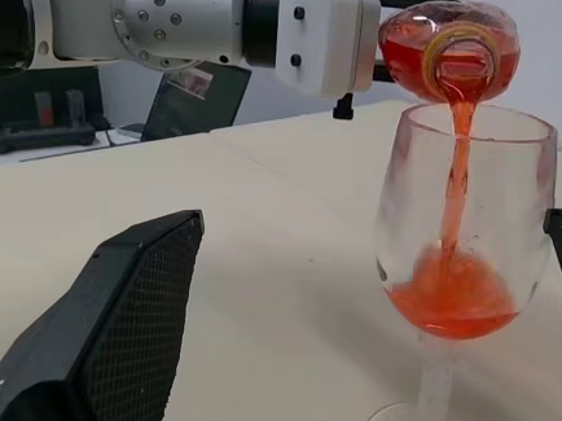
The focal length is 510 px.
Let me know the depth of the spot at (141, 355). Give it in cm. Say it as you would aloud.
seven centimetres

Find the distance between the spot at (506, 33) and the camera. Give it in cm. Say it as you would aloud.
twenty centimetres

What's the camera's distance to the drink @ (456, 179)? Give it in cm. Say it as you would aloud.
seventeen centimetres

